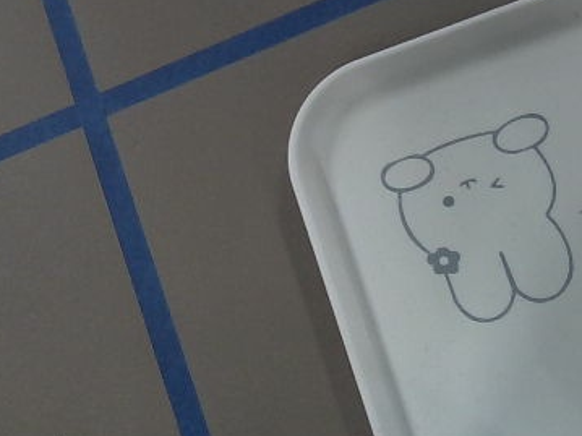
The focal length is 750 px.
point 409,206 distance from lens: 10.3 inches.
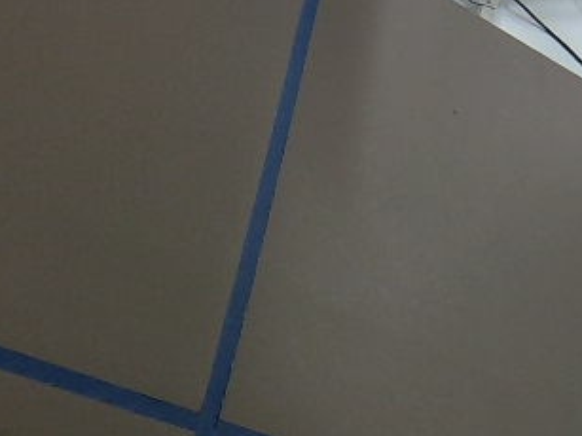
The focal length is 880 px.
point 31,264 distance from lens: 16.5 inches.
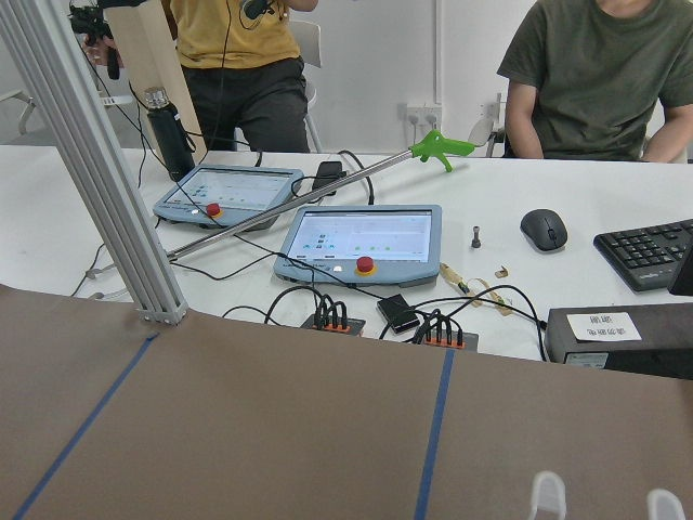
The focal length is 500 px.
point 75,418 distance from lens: 23.5 inches.
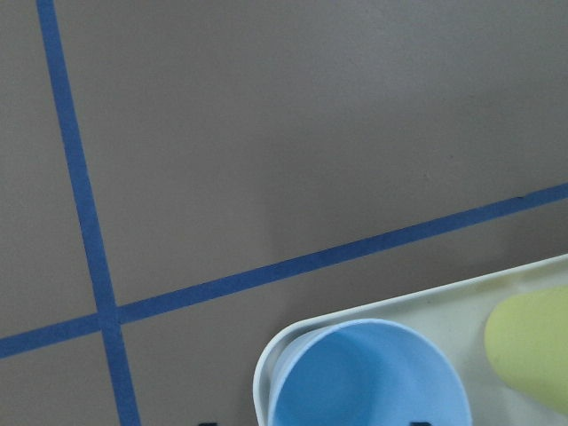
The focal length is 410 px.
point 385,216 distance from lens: 10.1 inches.
